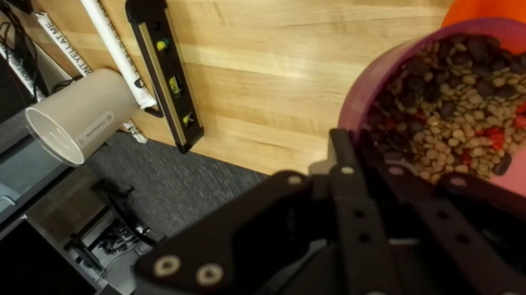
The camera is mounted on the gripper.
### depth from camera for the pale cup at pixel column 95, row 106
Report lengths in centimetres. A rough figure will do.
50 cm

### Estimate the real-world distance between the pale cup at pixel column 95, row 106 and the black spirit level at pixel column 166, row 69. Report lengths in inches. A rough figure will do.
6 in

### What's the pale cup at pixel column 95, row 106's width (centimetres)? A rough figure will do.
9 cm

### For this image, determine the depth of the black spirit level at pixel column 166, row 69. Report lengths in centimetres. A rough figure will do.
43 cm

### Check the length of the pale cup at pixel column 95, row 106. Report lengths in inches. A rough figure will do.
6 in

